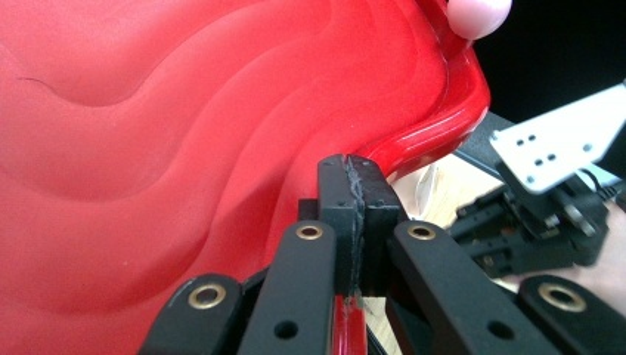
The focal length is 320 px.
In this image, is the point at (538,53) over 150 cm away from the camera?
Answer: No.
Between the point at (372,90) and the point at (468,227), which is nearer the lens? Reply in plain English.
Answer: Of the point at (468,227) and the point at (372,90), nearest the camera position is the point at (372,90).
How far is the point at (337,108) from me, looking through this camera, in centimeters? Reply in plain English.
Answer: The distance between the lens and the point at (337,108) is 14.2 cm.
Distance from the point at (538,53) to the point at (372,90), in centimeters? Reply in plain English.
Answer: The distance of the point at (372,90) from the point at (538,53) is about 116.9 cm.
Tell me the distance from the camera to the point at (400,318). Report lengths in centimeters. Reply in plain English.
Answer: The range from the camera to the point at (400,318) is 7.6 cm.
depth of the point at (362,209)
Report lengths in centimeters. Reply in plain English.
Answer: By my estimate, the point at (362,209) is 8.3 cm from the camera.
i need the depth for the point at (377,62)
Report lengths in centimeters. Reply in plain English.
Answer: Seen from the camera, the point at (377,62) lies at a depth of 16.1 cm.
